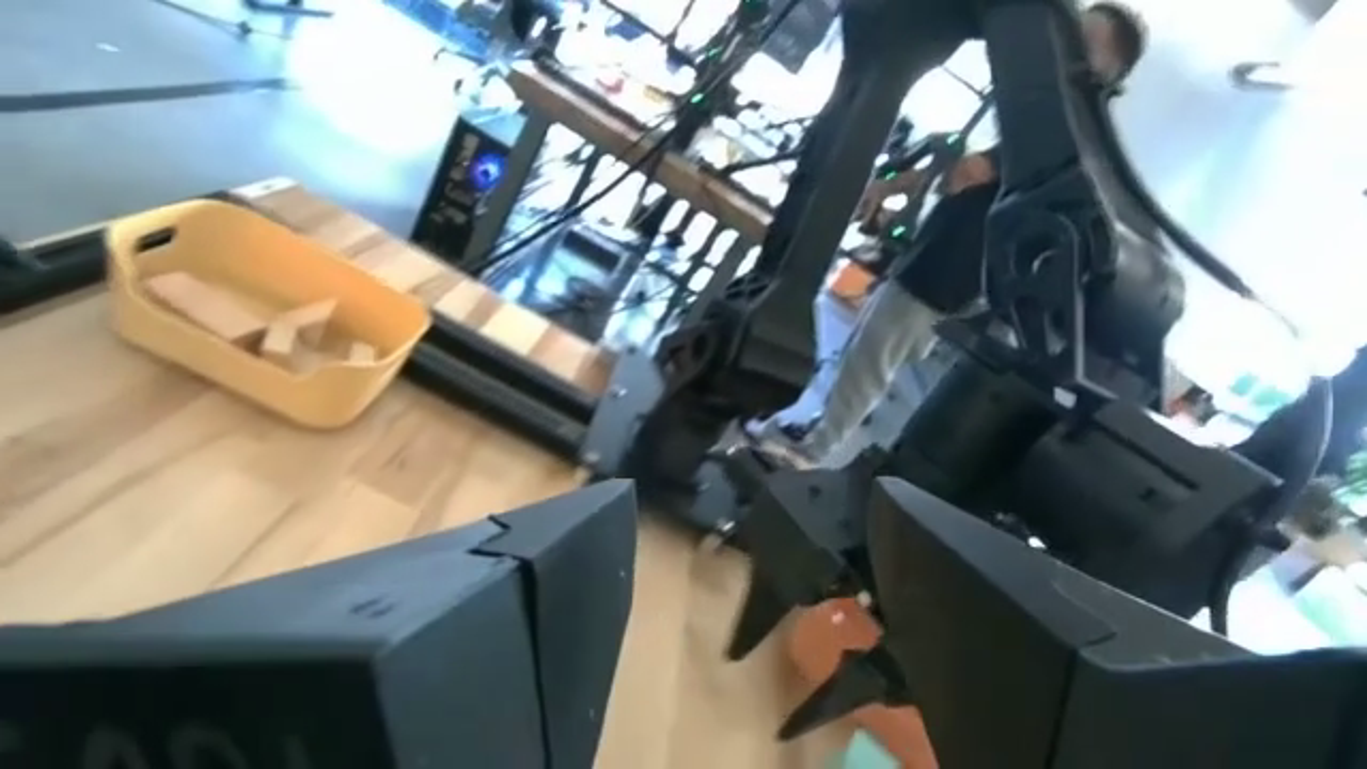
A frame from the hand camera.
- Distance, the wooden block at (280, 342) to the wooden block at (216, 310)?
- About 3.8 cm.
